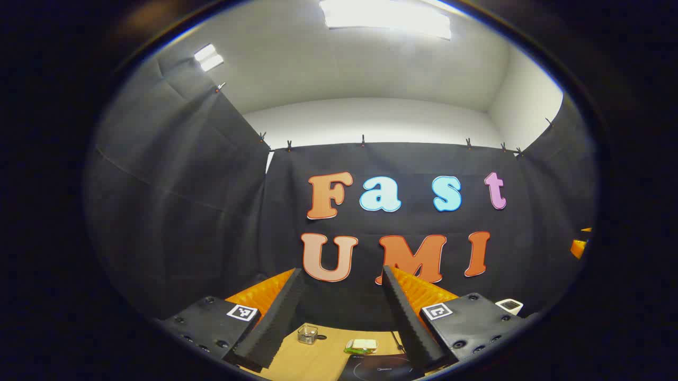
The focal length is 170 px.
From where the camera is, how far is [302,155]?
124.5 cm

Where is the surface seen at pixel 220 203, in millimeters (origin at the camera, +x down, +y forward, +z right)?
(68, 740, -628)

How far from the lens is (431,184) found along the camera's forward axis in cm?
90.6

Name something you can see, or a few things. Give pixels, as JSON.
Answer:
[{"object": "wooden table", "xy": [318, 360]}]

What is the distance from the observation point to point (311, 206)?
103.2cm

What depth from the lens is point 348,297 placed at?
0.741 m

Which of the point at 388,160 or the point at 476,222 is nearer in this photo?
the point at 476,222

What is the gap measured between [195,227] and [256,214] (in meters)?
0.493

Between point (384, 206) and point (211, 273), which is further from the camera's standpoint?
point (384, 206)

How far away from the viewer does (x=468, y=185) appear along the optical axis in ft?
2.761

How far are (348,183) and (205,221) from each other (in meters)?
0.848

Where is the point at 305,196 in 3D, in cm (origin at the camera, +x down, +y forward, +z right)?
(2.8, 107.2, -21.0)

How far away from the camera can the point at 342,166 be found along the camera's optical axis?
1.112 meters

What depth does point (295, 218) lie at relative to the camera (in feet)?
3.354

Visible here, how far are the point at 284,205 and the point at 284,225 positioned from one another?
0.490ft

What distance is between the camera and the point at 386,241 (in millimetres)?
824

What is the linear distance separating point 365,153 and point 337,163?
0.213m
